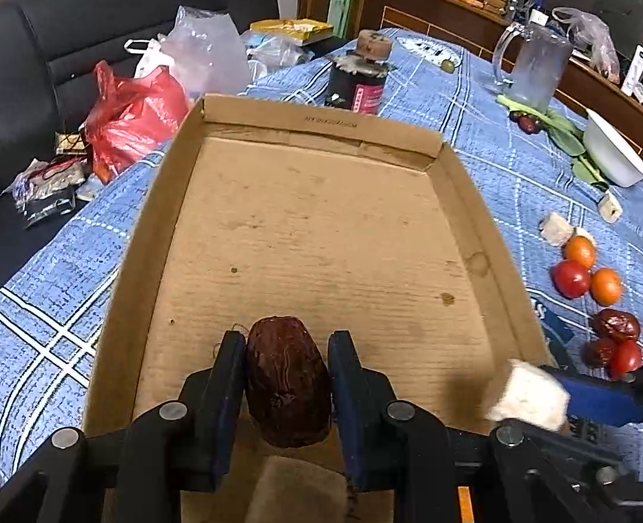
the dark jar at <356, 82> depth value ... 31.8 centimeters
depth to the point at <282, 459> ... 11.2 centimeters
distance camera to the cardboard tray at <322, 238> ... 22.4 centimeters
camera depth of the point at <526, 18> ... 83.7 centimeters
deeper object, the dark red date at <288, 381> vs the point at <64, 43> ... the point at <64, 43>
